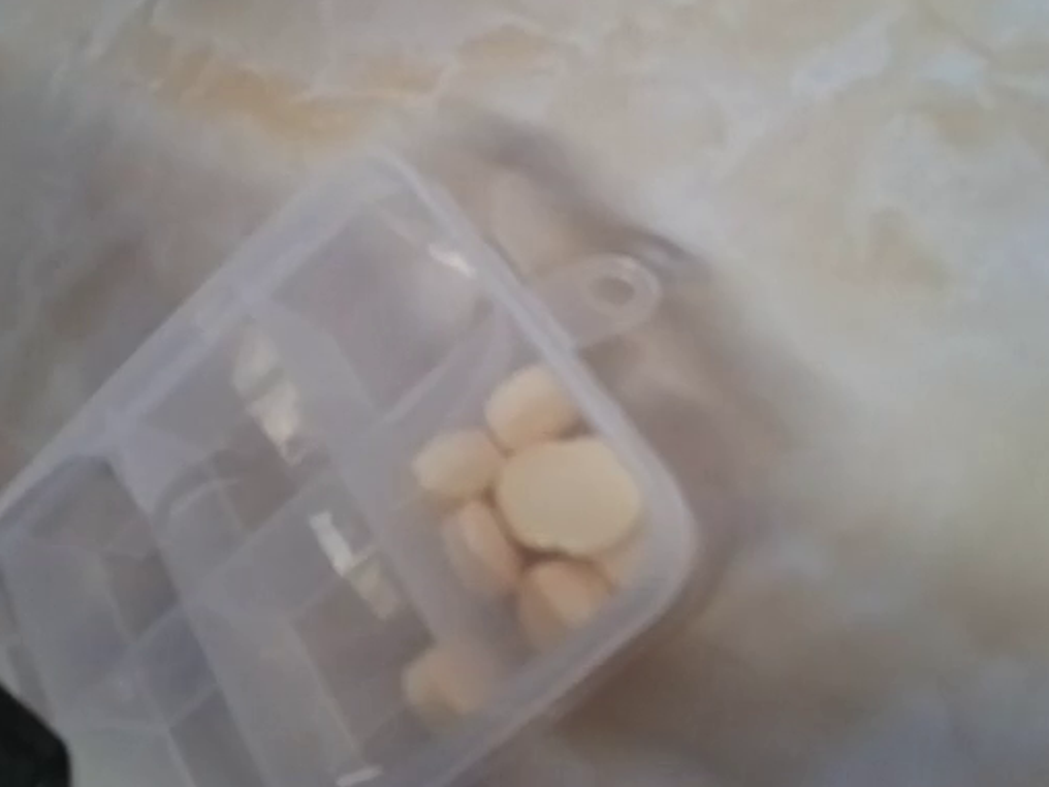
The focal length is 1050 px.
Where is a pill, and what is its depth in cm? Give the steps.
Location: (568, 500)
Edges: (568, 443), (568, 552)
Size in pixels = 552 - 443 = 109 px
True size ≈ 1.3 cm
Distance from the camera = focal length * true size / size in pixels = 1050 * 1.3 / 109 = 12.5 cm
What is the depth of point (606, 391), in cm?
12.5
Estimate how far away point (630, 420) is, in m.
0.122
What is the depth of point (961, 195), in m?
0.113
